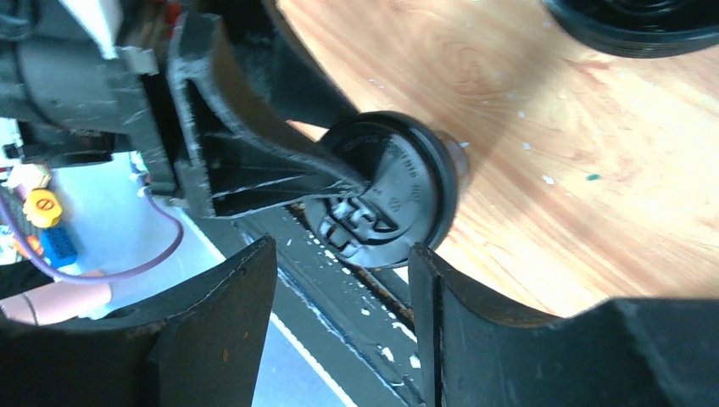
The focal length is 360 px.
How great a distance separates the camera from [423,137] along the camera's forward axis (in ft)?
0.601

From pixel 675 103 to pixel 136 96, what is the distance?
0.259 metres

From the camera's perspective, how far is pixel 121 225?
56.3cm

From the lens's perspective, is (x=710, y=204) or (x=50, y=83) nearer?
(x=50, y=83)

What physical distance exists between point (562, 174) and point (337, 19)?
20.7 centimetres

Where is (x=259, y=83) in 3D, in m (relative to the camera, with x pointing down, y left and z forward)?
(-0.060, 0.049, 0.185)

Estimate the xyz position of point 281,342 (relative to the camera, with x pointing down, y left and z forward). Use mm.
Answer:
(162, 85, 417)

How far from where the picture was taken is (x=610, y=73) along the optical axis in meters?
0.210

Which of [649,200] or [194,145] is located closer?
[194,145]

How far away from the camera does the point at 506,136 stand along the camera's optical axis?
0.247 meters

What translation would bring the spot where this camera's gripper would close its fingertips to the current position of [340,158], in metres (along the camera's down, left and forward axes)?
(-0.042, 0.003, 0.053)

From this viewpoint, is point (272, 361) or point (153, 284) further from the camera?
point (153, 284)

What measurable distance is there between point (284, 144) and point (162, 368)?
3.75 inches

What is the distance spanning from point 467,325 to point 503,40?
22.5 centimetres

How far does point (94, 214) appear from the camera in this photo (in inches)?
23.84

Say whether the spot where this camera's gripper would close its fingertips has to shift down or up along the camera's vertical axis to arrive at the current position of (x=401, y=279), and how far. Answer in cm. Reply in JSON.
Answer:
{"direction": "down", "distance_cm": 5.4}

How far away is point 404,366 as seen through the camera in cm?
33.5

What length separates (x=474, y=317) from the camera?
69 mm

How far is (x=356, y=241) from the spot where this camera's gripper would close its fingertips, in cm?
5.3

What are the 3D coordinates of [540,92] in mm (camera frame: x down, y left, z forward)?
(-69, -118, 231)

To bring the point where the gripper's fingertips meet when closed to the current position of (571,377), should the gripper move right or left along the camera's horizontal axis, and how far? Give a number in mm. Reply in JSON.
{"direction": "right", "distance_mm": 29}

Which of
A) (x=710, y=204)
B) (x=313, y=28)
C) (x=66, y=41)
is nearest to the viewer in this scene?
(x=66, y=41)

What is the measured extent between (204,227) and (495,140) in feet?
1.150

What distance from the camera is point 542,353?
4.5 centimetres

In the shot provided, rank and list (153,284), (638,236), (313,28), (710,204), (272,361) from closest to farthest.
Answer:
(710,204), (638,236), (313,28), (272,361), (153,284)

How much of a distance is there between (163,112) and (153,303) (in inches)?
2.84

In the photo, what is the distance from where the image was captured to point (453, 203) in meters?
0.183
